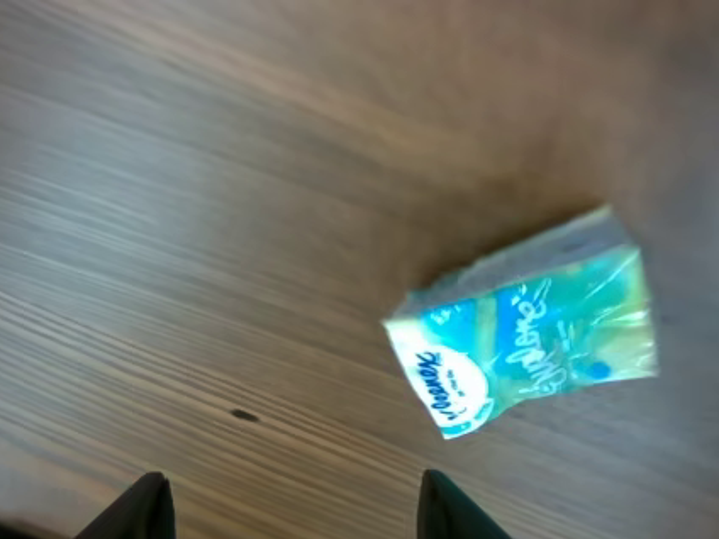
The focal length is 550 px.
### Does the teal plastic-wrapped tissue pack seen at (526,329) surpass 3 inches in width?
nope

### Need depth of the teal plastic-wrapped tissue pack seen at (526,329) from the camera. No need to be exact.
Looks like 16 centimeters.

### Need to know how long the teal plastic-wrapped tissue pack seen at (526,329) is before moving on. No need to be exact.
7 centimeters end to end.

